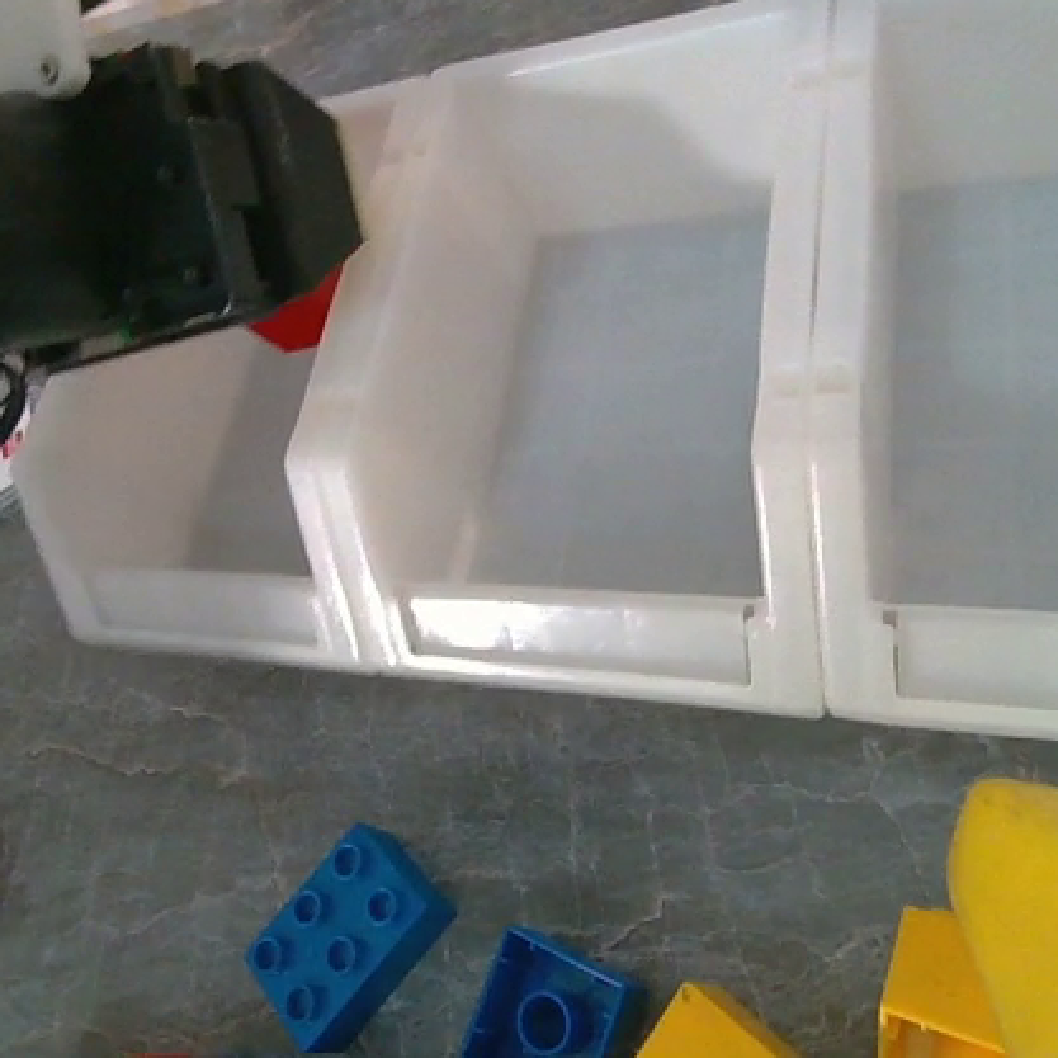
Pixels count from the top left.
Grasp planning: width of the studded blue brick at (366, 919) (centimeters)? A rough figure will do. 3
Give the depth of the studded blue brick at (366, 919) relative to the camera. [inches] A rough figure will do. 10
